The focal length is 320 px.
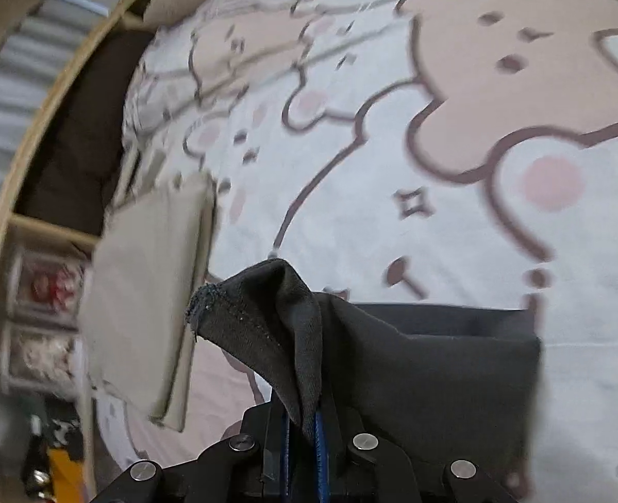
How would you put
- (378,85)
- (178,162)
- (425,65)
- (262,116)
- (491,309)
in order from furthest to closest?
(178,162), (262,116), (378,85), (425,65), (491,309)

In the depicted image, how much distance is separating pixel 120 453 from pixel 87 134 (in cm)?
70.5

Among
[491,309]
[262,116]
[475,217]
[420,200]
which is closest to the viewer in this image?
[491,309]

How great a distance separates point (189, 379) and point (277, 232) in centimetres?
19.2

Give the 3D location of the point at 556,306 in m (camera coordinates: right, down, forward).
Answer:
(0.142, 0.025, 0.140)

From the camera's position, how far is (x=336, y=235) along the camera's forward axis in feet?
0.874

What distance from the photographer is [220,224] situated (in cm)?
38.8

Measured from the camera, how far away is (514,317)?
0.153 meters

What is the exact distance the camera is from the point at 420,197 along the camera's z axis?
225 millimetres

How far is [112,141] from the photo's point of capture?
0.658 m

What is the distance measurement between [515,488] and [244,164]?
43.1 cm

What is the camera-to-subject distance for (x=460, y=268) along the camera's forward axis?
188 mm

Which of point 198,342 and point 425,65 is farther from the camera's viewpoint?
point 198,342

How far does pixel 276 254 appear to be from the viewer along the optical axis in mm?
307

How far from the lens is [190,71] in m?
0.543

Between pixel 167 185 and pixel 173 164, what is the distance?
181 mm

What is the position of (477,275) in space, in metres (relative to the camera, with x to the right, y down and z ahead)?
(0.105, 0.012, 0.180)

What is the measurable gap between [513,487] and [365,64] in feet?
1.322

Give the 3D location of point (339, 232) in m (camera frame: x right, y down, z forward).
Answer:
(0.025, -0.016, 0.266)

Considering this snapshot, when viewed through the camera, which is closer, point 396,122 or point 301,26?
point 396,122

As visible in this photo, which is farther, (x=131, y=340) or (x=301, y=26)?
(x=301, y=26)

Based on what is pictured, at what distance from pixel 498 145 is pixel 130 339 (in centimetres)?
43.9

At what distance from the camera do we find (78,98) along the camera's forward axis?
582 millimetres
